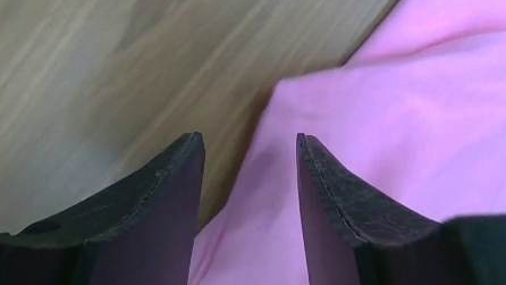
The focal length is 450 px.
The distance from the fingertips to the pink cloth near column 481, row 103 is 4.0 in.
